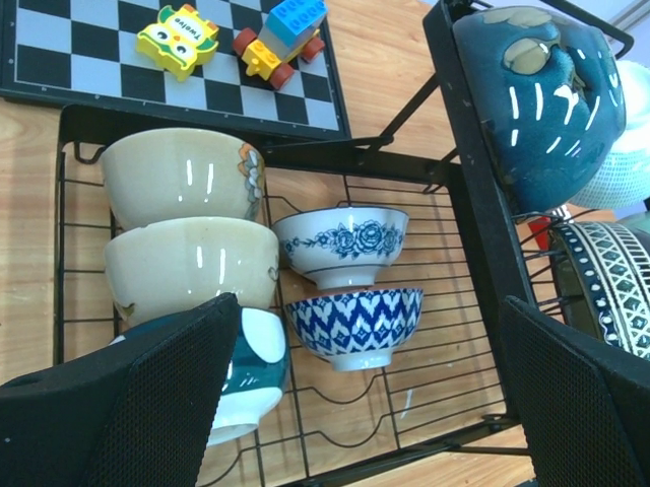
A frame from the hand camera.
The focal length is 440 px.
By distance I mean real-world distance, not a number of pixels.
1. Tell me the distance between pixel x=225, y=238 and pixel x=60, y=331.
5.6 inches
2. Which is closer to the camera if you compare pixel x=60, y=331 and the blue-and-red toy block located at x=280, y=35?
Pixel x=60, y=331
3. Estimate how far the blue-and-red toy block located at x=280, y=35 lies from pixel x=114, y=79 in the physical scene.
6.1 inches
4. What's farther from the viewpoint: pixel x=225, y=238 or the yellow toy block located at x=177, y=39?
The yellow toy block located at x=177, y=39
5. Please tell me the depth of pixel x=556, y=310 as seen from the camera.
8.4 inches
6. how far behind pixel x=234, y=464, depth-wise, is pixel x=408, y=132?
9.7 inches
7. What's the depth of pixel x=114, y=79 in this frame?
15.6 inches
